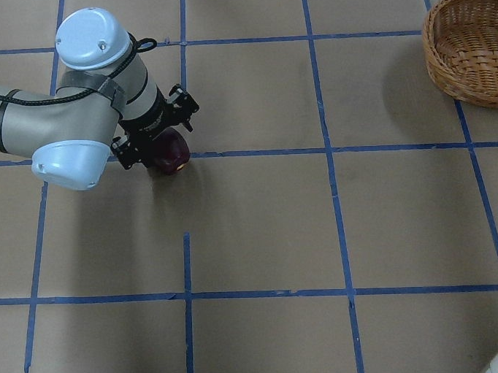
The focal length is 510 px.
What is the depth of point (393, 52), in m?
0.947
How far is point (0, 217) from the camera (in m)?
0.860
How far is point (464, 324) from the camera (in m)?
0.748
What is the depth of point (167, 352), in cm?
75.2
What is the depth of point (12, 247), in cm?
83.3
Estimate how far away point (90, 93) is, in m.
0.547
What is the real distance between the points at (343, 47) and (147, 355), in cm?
64.7
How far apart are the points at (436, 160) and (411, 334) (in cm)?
29.5
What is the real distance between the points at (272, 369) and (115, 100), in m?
0.457
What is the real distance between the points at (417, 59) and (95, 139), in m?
0.683
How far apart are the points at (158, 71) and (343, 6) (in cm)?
38.5
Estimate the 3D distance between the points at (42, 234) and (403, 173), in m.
0.607
